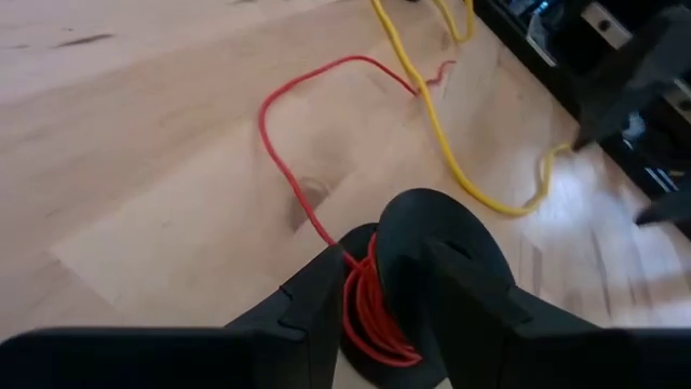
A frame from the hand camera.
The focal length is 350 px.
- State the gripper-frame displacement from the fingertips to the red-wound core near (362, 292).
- left by 0.2 inches, down by 0.4 inches, back by 0.1 inches
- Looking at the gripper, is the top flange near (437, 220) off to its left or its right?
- right
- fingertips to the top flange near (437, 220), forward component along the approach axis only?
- 0.6 inches
